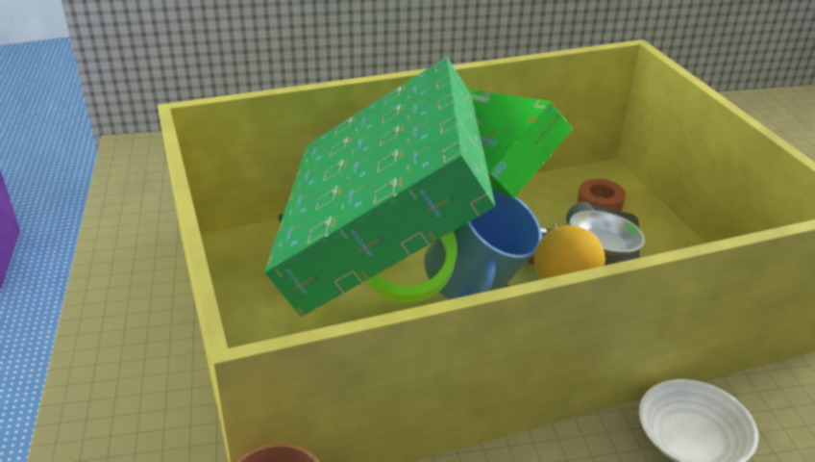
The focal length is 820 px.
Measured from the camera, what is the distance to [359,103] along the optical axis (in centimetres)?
93.9

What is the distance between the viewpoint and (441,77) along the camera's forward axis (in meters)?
0.82

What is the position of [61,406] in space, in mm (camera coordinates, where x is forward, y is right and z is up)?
(755, -321, -162)

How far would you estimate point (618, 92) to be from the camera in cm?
105.8

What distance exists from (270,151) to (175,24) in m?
0.27

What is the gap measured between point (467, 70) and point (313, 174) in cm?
26.5

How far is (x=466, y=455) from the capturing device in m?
0.72

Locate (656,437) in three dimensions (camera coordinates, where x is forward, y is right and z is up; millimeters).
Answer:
(730, 223, -184)

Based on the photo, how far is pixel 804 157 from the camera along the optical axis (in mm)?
811

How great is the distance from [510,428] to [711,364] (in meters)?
0.21

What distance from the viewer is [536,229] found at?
0.81 metres

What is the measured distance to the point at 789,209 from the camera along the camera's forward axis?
832mm

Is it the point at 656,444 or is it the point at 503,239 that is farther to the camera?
the point at 503,239

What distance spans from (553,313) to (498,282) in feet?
0.46

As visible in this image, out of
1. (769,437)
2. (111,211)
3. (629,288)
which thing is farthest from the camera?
(111,211)

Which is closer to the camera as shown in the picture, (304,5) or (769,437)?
(769,437)

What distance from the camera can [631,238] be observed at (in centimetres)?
84.3
